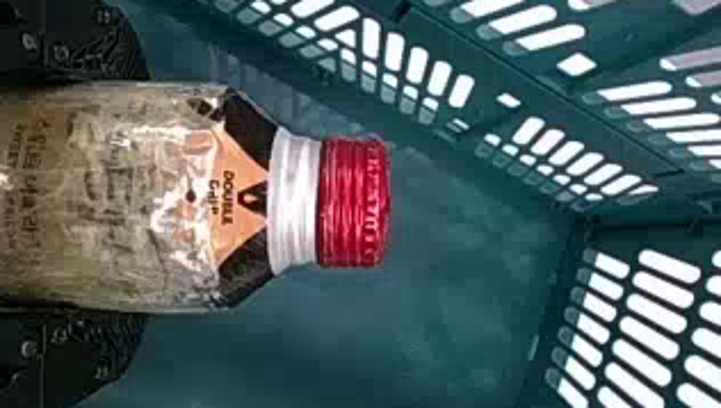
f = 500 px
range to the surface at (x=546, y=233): 14 inches.
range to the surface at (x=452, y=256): 13 inches.
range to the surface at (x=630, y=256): 12 inches.
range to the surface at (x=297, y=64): 12 inches.
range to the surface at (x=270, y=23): 11 inches.
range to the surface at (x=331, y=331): 12 inches.
